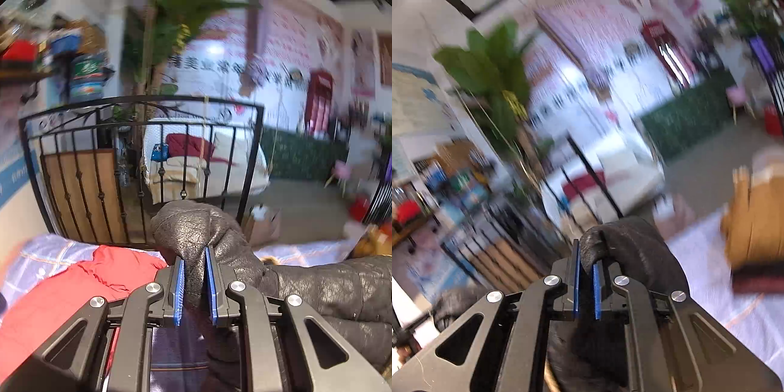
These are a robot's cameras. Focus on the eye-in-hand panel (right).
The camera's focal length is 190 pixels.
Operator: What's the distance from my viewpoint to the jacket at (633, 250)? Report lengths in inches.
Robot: Approx. 4.4 in.
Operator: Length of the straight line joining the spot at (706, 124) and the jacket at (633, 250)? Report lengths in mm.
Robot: Approx. 2610 mm.
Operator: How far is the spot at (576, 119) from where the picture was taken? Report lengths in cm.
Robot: Approx. 241.3 cm.
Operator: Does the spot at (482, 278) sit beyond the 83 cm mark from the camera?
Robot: Yes.
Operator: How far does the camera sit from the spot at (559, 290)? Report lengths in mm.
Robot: Approx. 76 mm.
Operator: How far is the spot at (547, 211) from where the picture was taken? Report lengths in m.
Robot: Approx. 1.705 m.
